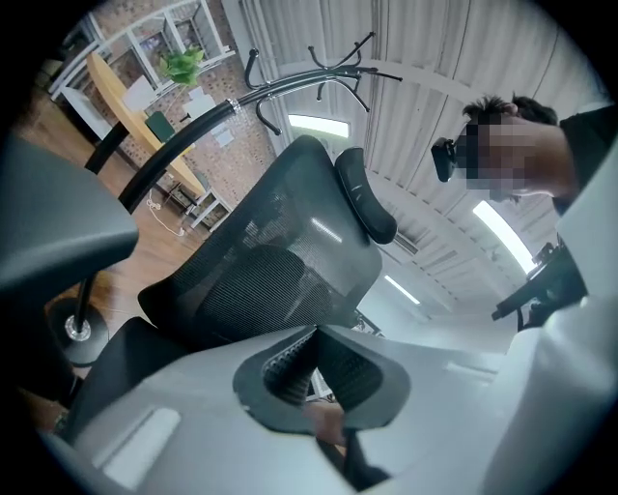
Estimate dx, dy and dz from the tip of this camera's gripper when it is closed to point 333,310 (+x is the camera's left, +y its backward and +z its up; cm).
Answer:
(-4.9, -26.8, -11.2)

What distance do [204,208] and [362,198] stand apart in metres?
3.056

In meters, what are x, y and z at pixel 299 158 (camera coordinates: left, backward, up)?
(0.028, -0.283, 0.198)

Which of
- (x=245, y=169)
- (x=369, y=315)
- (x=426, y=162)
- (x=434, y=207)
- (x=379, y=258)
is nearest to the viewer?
(x=379, y=258)

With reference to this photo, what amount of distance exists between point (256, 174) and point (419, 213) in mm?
3134

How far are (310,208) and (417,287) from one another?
149.78 inches

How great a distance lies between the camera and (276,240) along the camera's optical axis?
26.3 centimetres

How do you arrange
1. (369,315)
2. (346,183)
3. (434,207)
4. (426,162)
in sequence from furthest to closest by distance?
(369,315)
(434,207)
(426,162)
(346,183)

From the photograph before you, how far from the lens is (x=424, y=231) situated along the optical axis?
2.151 m

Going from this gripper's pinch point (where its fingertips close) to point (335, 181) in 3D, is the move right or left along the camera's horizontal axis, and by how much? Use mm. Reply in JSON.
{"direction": "right", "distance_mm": 52}

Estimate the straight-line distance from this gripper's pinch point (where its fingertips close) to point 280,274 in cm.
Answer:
17.5

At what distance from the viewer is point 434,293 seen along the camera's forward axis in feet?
8.586

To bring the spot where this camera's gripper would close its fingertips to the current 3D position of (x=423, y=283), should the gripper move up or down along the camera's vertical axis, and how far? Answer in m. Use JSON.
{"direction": "down", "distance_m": 0.698}

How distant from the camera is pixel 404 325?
135.35 inches

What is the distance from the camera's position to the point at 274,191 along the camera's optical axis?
9.98 inches

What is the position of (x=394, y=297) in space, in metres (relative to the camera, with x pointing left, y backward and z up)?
(-2.296, -3.695, -1.332)

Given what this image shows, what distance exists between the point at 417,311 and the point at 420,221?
9.614 ft

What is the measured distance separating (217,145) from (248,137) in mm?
597

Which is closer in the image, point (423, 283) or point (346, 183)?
point (346, 183)

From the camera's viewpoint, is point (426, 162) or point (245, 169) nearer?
point (426, 162)

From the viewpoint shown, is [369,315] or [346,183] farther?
[369,315]

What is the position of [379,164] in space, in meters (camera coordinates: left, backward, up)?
(-1.025, -1.962, 1.321)

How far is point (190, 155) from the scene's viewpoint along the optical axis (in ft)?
5.548

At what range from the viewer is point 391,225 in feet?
1.591

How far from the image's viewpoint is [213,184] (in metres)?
2.288

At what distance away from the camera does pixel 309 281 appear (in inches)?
12.62

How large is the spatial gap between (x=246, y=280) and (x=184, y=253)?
1671 millimetres
